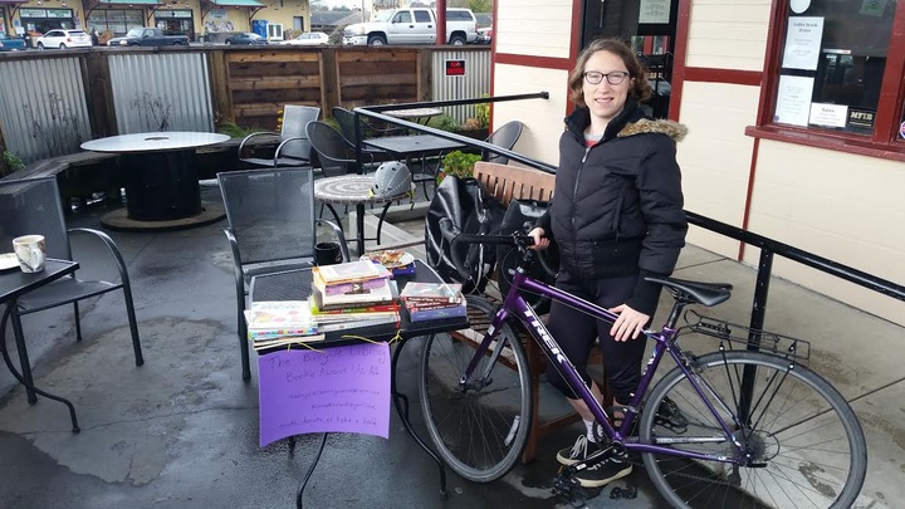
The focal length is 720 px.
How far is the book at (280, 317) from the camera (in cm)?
229.7
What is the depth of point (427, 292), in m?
2.521
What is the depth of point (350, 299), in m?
2.332
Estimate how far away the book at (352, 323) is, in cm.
234.2
